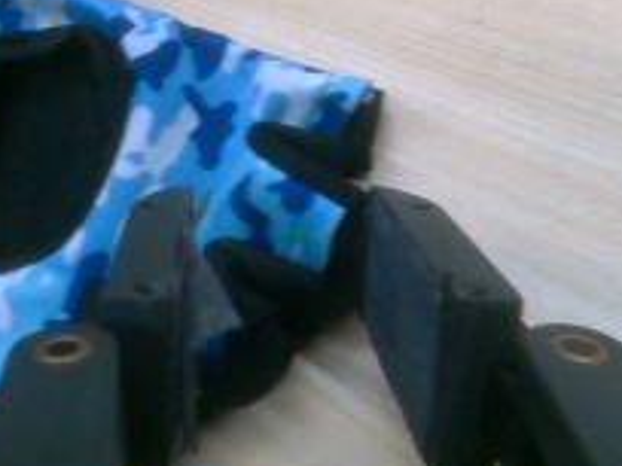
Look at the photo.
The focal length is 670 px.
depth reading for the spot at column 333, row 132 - 13.1 cm
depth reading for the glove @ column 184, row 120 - 12.7 cm
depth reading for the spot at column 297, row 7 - 17.2 cm
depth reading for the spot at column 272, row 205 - 10.2 cm
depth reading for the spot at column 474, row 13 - 16.0 cm
